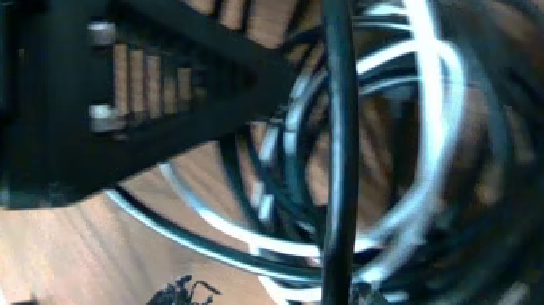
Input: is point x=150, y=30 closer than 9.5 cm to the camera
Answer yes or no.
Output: No.
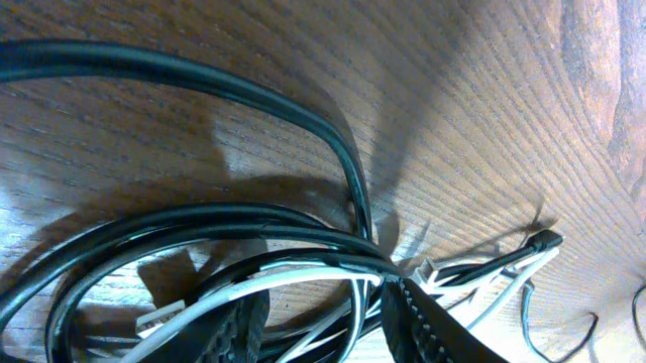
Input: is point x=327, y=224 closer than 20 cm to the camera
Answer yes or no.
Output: Yes.
